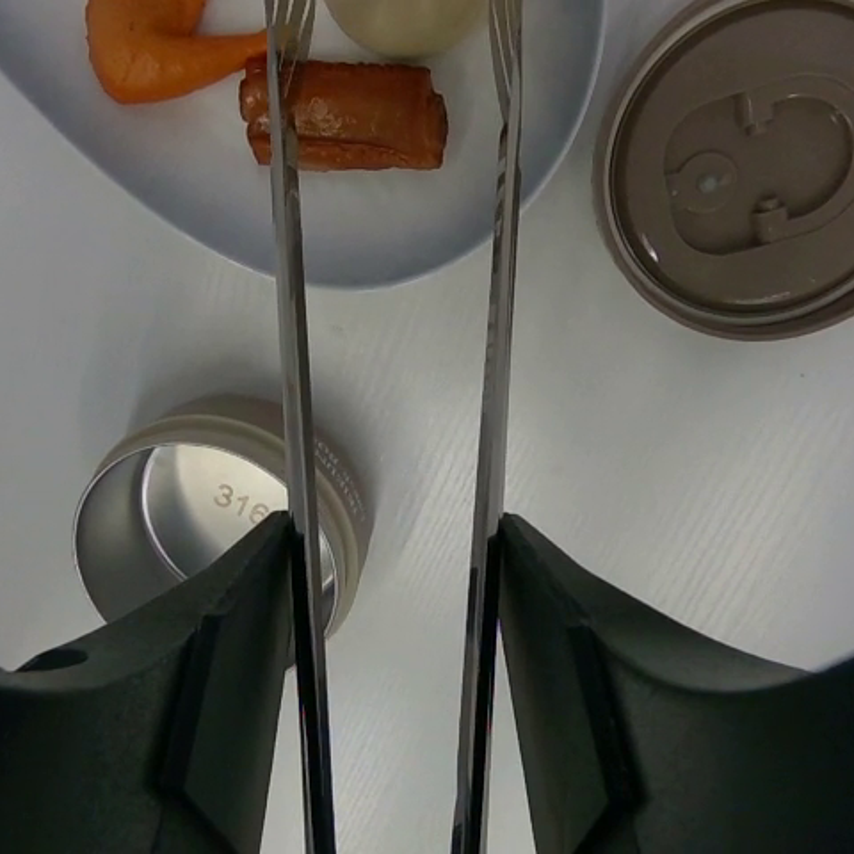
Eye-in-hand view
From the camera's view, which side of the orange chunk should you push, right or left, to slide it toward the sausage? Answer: Left.
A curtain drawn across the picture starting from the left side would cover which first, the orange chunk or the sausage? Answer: The orange chunk.
